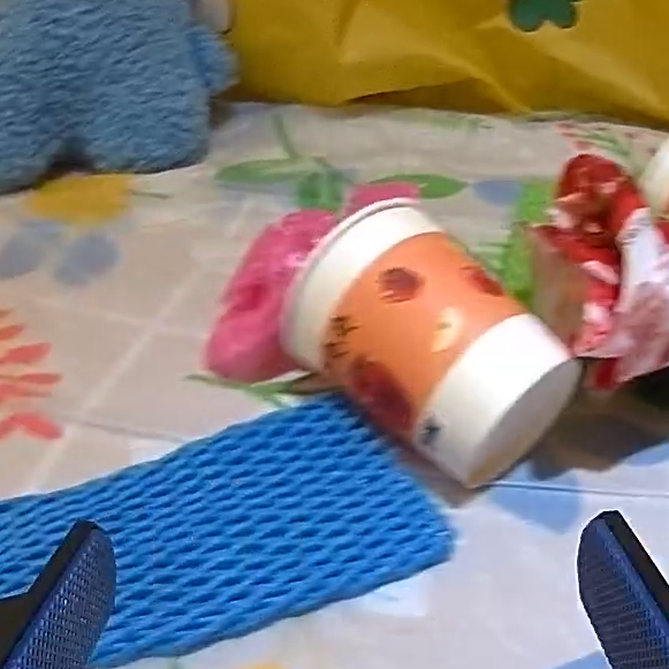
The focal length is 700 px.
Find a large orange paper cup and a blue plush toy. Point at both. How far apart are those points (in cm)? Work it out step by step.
Large orange paper cup: pixel (424, 352), depth ~ 20.8 cm
Blue plush toy: pixel (81, 66), depth ~ 36.6 cm
Difference across the image ~ 24.4 cm
Depth difference = 36.6 - 20.8 = 15.8 cm
Distance = sqrt(difference across the image**2 + depth difference**2) = sqrt(24.4**2 + 15.8**2) = 29.1 cm
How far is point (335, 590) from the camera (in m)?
0.18
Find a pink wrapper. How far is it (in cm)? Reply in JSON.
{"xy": [259, 296], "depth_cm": 25.1}
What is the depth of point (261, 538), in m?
0.19
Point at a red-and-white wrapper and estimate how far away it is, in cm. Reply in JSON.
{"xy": [645, 283], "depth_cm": 18.4}
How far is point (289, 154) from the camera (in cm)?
41.8
